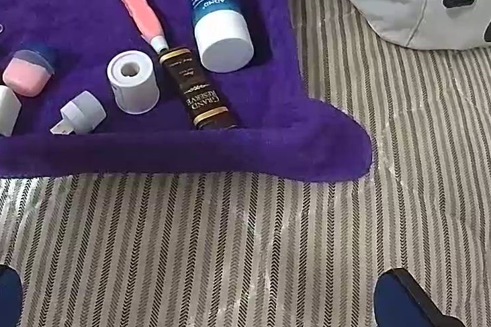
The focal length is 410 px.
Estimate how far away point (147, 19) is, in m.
0.293
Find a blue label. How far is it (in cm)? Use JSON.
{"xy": [219, 19], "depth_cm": 26.1}
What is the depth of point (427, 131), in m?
0.262
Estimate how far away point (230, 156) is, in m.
0.231
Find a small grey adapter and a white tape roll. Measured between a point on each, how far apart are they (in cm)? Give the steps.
Small grey adapter: at (80, 113), depth ≈ 24.9 cm
White tape roll: at (131, 82), depth ≈ 24.6 cm
Gap in the image plane ≈ 3.8 cm
Depth gap = 24.9 − 24.6 = 0.3 cm
Straight-line distance = √(gap in the image plane² + depth gap²) = √(3.8² + 0.3²) = 3.8 cm
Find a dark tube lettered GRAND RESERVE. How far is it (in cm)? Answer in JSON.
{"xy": [201, 96], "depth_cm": 26.1}
